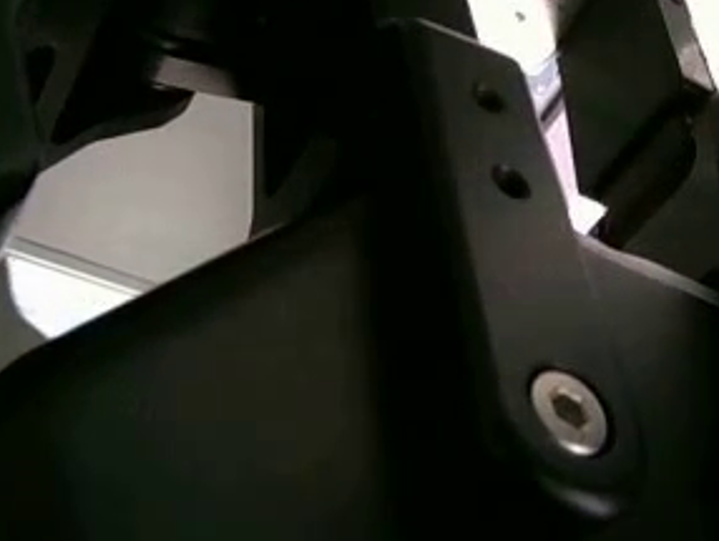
The spot at column 167, row 351 lies at roughly 70mm from the camera.
The 3D distance between the spot at column 353, row 260 and the spot at column 315, row 265 comes to 4mm.
Seen from the camera, of the spot at column 697, row 265 and the spot at column 315, row 265 the further one is the spot at column 697, row 265.
The spot at column 353, row 260 is at a depth of 82mm.
Seen from the camera, the spot at column 514, row 154 lies at a depth of 88mm.
The z-distance from the camera to the spot at column 318, row 325 is 76mm.
The distance of the spot at column 318, row 325 from the spot at column 167, row 351 is about 12mm.
The scene depth at the spot at column 493, row 323 is 71mm.
